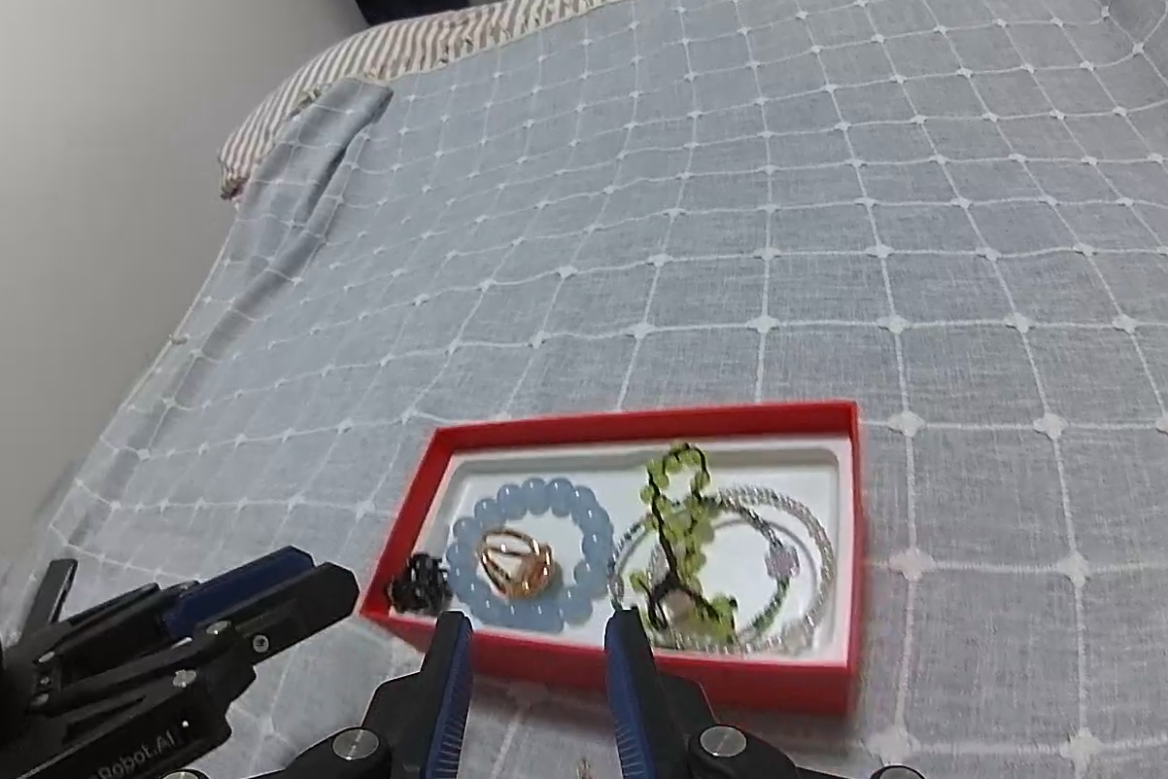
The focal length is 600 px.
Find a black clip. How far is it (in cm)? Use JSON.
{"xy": [417, 582], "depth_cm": 22.6}
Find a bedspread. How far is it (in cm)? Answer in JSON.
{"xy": [755, 259], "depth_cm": 34.6}
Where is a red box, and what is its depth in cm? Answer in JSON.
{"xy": [544, 660], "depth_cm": 19.8}
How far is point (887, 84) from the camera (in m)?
0.40
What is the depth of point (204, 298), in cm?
82.7
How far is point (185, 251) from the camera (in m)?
1.51
